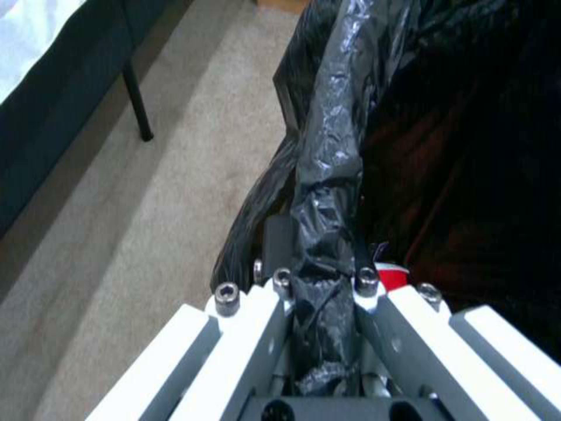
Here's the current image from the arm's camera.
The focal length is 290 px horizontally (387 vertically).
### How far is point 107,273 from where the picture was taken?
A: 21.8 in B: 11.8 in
A

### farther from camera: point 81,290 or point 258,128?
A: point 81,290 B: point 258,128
B

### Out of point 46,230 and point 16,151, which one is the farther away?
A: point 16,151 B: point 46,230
B

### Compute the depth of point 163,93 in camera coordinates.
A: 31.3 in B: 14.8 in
A

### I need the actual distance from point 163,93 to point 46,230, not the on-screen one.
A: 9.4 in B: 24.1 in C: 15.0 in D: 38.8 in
C

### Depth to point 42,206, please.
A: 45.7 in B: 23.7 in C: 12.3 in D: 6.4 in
B

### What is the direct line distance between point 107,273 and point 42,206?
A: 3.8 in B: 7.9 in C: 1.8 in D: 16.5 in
B

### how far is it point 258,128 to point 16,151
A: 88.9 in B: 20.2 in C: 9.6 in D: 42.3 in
B

